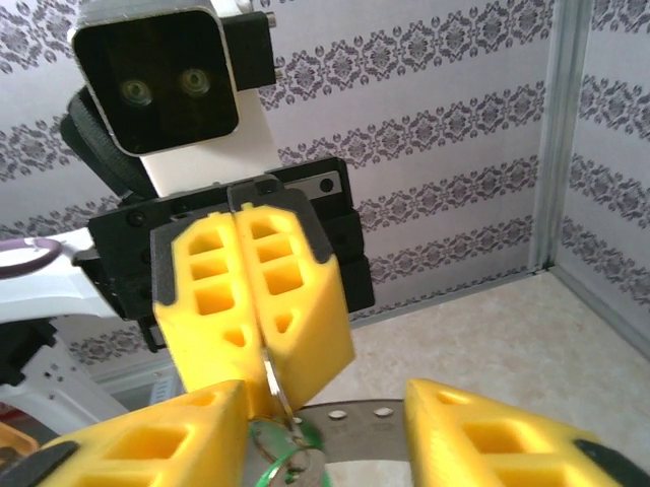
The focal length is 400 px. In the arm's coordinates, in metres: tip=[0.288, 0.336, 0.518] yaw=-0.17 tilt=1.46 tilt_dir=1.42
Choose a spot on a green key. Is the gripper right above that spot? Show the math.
Green key: at (276, 462)
Where the gripper would land: (336, 426)
Error right in the picture ≈ -0.014 m
Error up in the picture ≈ -0.009 m
Picture right, in the arm's axes = (cos(yaw), sin(yaw)) = (cos(-0.17), sin(-0.17)) = (0.986, -0.169)
Picture up, in the arm's axes = (-sin(yaw), cos(yaw)) = (0.169, 0.986)
Move = error right × picture right + error up × picture up = -0.014 × (0.986, -0.169) + (-0.009) × (0.169, 0.986) = (-0.015, -0.007) m
Target = tip + move = (0.288, 0.336) + (-0.015, -0.007) = (0.273, 0.329) m
Distance to move = √((-0.015)² + (-0.007)²) = 0.017 m
Lined up (within 0.02 m)? 0.017 < 0.02, so yes
